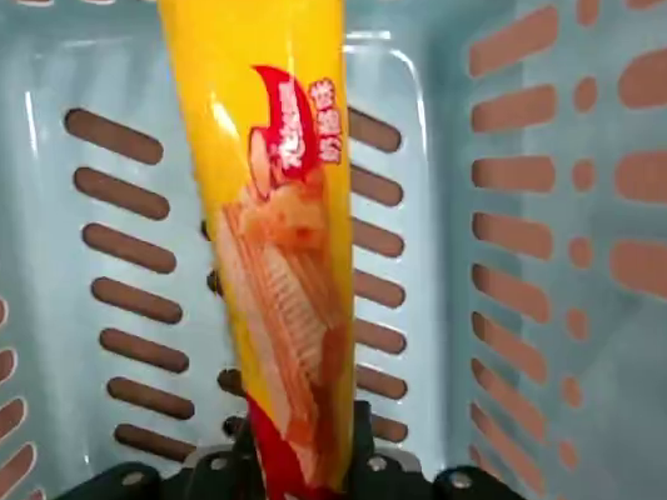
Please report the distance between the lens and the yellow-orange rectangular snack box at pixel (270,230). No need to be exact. Approximately 8 cm
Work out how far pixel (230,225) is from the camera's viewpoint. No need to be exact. Approximately 8 cm
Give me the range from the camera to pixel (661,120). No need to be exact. Approximately 10 cm
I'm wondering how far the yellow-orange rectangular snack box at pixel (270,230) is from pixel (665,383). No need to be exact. Approximately 9 cm
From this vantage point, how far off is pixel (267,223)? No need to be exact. Approximately 8 cm
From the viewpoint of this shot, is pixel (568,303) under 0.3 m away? Yep
